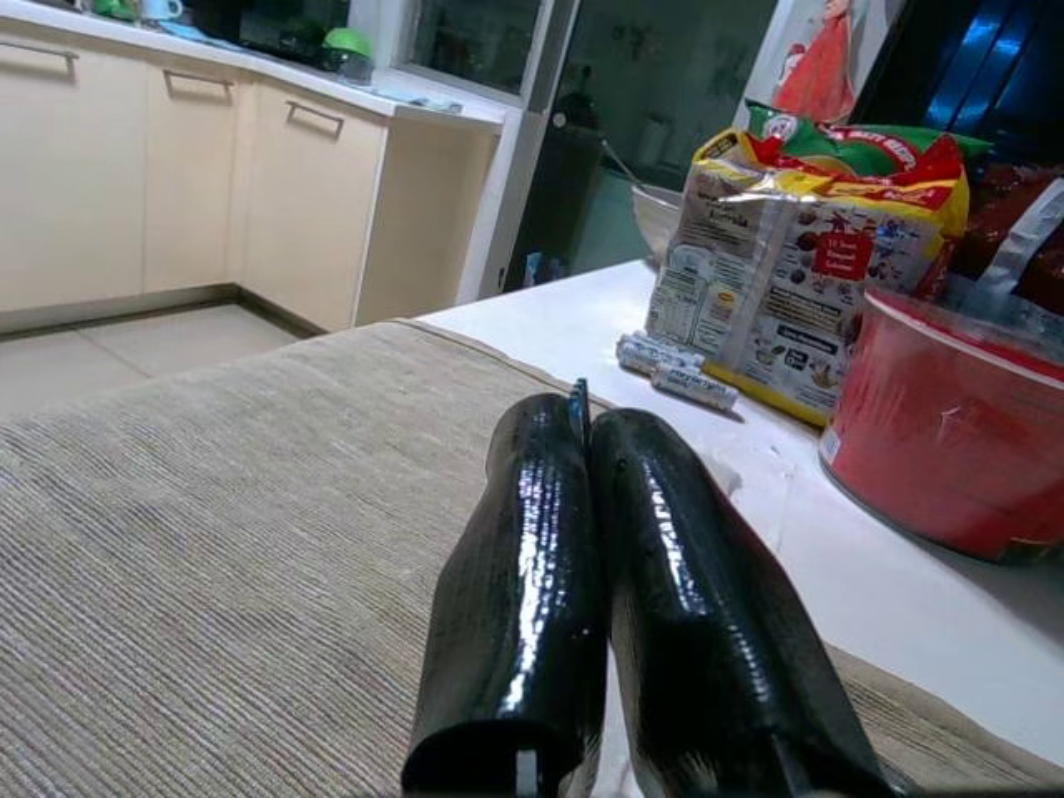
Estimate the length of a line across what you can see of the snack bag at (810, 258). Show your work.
True size ≈ 14.8 cm
Edge pixels: (680, 220), (932, 295)
Apparent size = √((932 - 680)² + (295 - 220)²) = 263 px
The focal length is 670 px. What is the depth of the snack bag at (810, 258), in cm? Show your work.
Distance = focal length × true size / apparent size = 670 × 14.8 / 263 = 37.7 cm
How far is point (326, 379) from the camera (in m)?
0.271
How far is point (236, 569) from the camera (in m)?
0.167
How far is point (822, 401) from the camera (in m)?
0.379
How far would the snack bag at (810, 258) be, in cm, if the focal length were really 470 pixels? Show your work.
Distance = focal length × true size / apparent size = 470 × 14.8 / 263 = 26.4 cm
